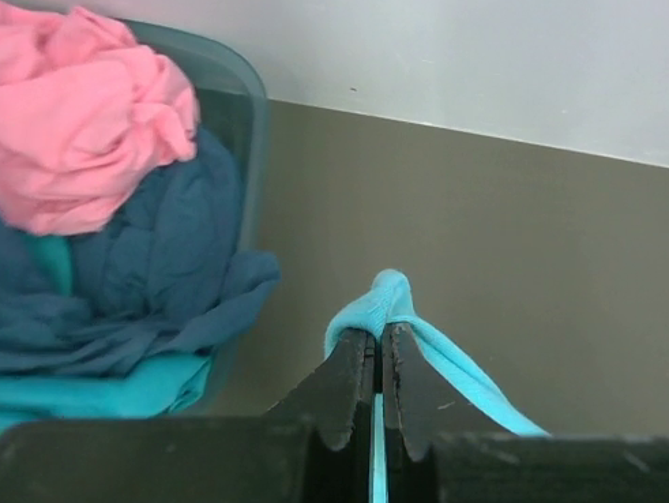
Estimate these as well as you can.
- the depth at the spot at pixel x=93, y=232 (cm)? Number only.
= 47.1
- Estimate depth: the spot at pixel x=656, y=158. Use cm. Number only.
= 60.6
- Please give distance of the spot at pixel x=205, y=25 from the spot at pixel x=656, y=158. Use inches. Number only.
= 20.6
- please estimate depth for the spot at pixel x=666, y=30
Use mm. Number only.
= 422
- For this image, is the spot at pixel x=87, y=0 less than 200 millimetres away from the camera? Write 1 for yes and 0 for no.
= 0
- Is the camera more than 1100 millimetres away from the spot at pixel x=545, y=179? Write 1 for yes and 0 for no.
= 0
